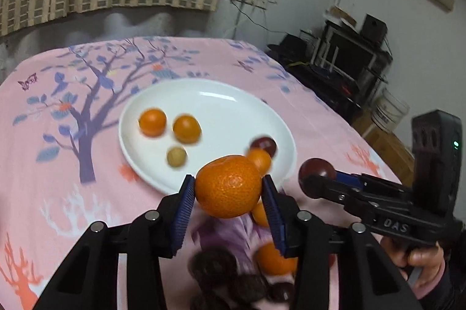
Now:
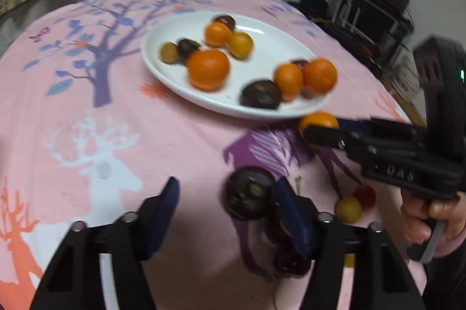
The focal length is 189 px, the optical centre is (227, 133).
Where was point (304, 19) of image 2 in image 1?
[280, 70]
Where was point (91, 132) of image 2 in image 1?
[80, 207]
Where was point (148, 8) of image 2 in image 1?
[128, 68]
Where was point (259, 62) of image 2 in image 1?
[229, 135]
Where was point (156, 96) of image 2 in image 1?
[133, 178]
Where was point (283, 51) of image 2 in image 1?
[254, 118]
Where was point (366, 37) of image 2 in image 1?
[345, 75]
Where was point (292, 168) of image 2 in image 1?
[252, 242]
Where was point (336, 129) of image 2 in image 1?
moved
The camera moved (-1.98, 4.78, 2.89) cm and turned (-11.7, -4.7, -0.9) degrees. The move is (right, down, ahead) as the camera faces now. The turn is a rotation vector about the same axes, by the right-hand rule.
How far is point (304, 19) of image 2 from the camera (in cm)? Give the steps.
Match in image 1: (280, 70)
Lens distortion: too large to triangulate
Estimated depth ~ 47.2 cm
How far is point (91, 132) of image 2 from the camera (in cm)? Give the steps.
Match in image 1: (80, 207)
Lens distortion: too large to triangulate
Estimated depth ~ 14.7 cm
